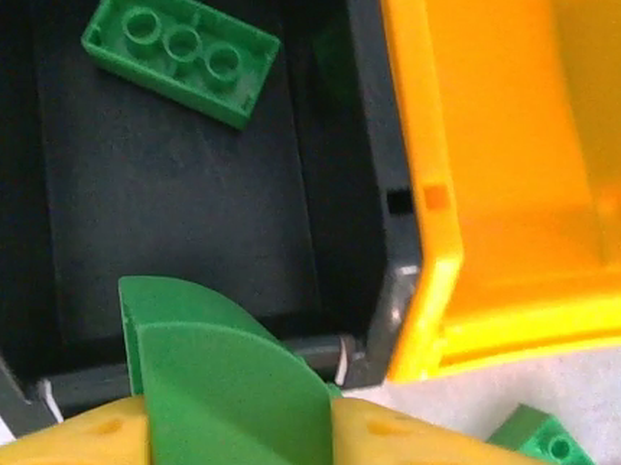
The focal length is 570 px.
The black bin at (80, 181) left or right of gripper?
Answer: left
In the image, is the green brick at (150, 33) up or down from the black bin at (80, 181)?
Answer: up
To be horizontally centred in the wrist-camera photo, does the green brick at (150, 33) need to move right or left?
Answer: right
